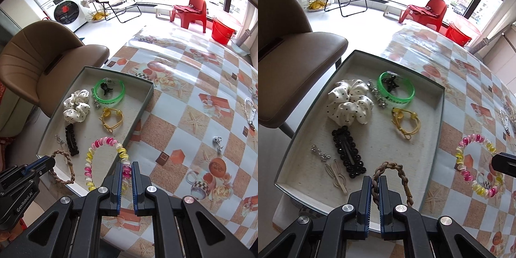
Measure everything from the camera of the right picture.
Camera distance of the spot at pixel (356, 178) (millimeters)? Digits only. 206
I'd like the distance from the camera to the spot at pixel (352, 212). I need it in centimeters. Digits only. 7.1
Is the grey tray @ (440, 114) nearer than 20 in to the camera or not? yes
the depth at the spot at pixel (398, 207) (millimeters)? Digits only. 76
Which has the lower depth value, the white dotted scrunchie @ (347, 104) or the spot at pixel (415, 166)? white dotted scrunchie @ (347, 104)
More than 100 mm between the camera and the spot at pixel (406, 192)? yes
